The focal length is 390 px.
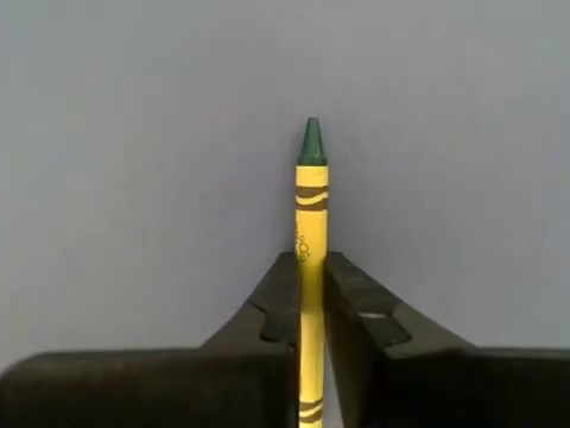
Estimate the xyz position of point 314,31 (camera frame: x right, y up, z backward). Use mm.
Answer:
(8, 48, -102)

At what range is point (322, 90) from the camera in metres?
0.104

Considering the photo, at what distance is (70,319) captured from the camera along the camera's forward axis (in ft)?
0.350

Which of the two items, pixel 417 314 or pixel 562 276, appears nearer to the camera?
pixel 417 314

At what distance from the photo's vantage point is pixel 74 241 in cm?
10.4

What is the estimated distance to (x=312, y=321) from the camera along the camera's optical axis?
0.351 feet

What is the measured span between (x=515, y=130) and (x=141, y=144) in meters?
0.103

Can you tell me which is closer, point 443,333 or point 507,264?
point 443,333

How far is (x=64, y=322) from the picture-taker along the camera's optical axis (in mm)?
107

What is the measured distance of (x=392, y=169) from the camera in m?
0.108

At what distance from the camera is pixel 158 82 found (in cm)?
10.1

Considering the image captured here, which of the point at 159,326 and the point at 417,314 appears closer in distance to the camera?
the point at 417,314

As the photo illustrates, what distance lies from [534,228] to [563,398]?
0.089m

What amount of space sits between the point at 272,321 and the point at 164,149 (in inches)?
2.32

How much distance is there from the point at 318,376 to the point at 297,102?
77 millimetres

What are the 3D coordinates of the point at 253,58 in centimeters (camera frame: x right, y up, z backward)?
(-0.8, 4.1, -10.2)

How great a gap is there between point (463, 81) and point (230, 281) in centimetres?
8.4

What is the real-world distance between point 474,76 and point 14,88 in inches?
4.82

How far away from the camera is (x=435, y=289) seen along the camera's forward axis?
0.370 feet

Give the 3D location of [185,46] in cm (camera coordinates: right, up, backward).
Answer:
(-2.6, 4.4, -10.0)

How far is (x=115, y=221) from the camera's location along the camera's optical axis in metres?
0.104
